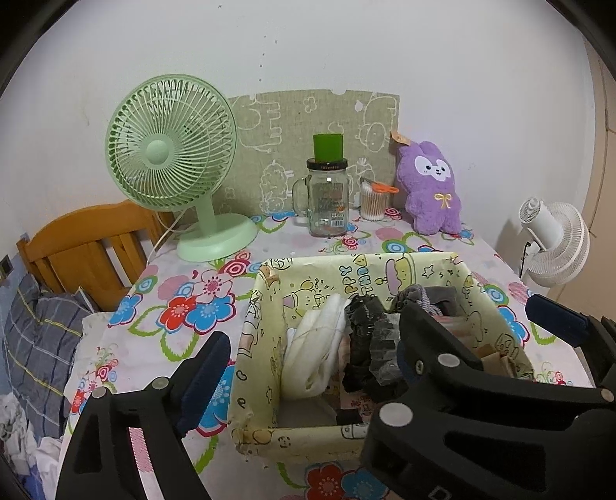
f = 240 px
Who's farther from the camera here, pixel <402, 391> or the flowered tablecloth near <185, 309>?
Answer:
The flowered tablecloth near <185, 309> is farther.
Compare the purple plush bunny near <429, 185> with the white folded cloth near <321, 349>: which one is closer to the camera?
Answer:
It looks like the white folded cloth is nearer.
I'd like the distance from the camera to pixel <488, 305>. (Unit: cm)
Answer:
Depth: 15.0 cm.
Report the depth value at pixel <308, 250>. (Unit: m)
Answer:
That's 0.411 m.
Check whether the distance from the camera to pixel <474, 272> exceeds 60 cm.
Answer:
no
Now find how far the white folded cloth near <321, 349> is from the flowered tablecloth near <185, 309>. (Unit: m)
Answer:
They're about 0.228 m apart.
